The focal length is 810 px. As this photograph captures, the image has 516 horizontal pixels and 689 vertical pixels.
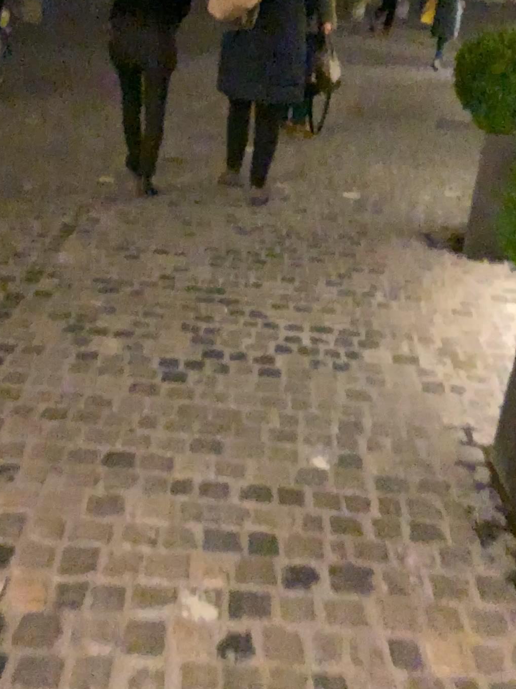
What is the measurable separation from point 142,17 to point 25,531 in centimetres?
343

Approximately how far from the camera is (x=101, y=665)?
1580mm

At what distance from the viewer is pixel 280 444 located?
2393mm

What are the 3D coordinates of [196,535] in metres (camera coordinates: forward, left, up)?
(1.97, 0.15, -0.46)

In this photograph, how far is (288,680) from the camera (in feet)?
5.18

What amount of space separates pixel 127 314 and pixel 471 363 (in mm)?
1316

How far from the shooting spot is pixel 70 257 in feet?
12.4

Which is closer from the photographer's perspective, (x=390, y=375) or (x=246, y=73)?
(x=390, y=375)

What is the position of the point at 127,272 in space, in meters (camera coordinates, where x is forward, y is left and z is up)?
(3.64, 0.58, 0.32)

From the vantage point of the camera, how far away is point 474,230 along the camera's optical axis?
414cm

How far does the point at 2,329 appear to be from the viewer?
2982 millimetres

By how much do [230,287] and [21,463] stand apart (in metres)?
1.57

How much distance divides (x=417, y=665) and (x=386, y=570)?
28 centimetres

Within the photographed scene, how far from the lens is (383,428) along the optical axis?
8.29 ft

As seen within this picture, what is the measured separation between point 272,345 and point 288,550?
3.94 feet

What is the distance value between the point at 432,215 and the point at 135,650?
3715mm

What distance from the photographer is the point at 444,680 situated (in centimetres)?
162

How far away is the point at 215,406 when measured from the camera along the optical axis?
8.43 ft

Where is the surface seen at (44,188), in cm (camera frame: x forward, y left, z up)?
(480, 127, 93)
